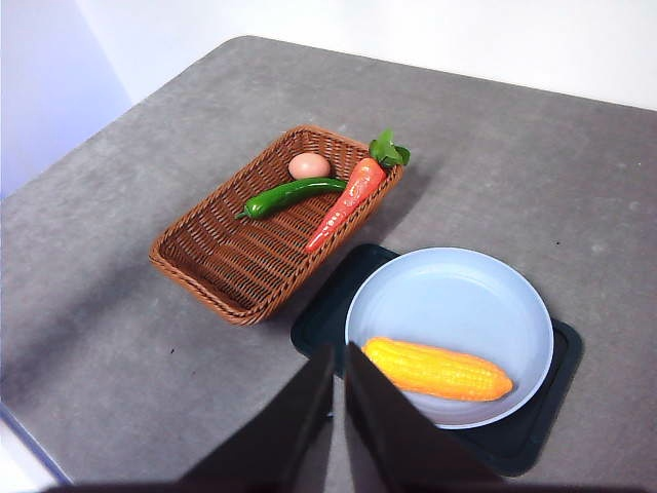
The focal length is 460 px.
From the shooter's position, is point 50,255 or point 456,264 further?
point 50,255

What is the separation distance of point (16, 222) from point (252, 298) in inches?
17.83

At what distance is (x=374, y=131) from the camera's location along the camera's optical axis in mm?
734

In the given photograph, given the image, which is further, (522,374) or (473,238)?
(473,238)

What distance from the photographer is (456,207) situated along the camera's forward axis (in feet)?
1.978

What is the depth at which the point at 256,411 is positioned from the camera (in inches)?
18.32

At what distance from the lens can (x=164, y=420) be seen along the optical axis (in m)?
0.475

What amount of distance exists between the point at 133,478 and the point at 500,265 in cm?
42.1

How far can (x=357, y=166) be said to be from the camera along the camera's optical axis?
0.575m

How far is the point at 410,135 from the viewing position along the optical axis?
2.342 feet

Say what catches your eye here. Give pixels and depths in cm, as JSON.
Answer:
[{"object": "blue plate", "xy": [451, 297], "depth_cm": 50.7}, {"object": "corn", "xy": [438, 370], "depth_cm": 41.6}, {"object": "carrot", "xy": [346, 201], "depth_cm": 55.9}, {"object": "green pepper", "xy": [291, 195], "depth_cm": 61.2}, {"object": "brown wicker basket", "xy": [227, 261], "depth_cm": 58.9}]

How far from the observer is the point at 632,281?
49.2 cm

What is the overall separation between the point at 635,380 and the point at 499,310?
133mm

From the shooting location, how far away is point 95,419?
0.488m

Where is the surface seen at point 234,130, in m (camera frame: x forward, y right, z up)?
(0.800, -0.176, 0.197)

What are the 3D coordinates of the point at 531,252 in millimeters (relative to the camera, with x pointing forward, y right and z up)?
(539, 226, -8)

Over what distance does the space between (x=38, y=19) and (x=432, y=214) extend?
0.981m

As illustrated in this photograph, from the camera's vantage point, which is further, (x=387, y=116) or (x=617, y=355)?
(x=387, y=116)
